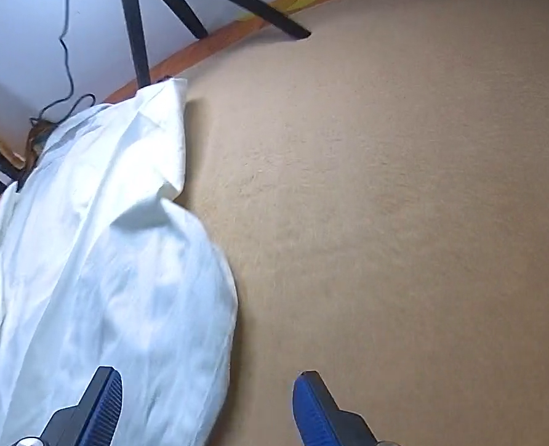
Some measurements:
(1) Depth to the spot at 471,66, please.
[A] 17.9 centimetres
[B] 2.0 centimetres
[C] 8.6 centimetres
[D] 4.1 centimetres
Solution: [A]
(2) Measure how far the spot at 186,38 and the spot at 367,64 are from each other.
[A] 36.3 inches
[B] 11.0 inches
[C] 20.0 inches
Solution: [B]
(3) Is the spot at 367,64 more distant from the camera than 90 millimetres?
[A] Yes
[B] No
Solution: [A]
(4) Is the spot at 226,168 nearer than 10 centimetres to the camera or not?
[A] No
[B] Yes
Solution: [A]
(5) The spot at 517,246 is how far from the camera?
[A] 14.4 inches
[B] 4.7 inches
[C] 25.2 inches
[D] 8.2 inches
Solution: [B]
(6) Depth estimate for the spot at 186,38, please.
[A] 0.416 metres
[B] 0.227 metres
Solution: [A]
